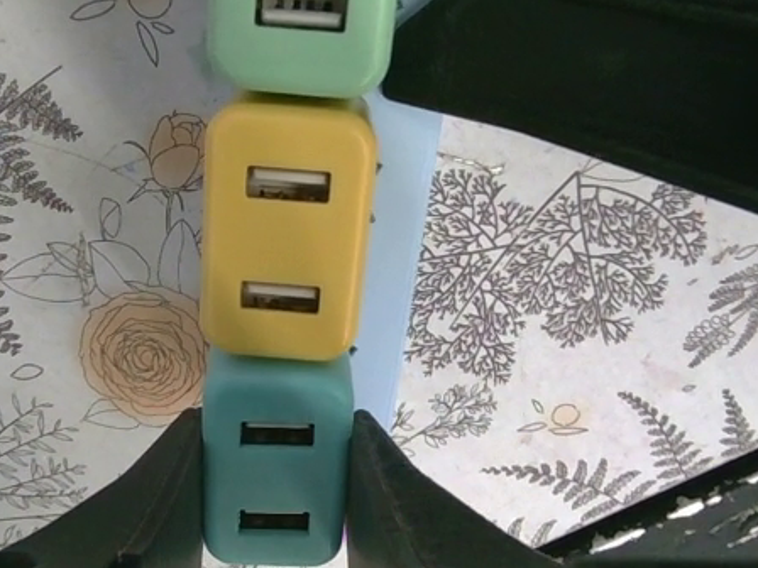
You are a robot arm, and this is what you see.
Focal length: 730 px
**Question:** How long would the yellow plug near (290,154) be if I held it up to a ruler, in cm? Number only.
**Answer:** 4

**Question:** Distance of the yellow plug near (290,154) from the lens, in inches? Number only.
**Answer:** 4

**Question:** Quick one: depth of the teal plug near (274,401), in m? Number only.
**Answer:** 0.12

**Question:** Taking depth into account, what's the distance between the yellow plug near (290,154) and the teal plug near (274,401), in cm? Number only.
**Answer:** 4

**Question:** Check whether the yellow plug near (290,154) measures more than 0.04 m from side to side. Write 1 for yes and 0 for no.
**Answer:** 0

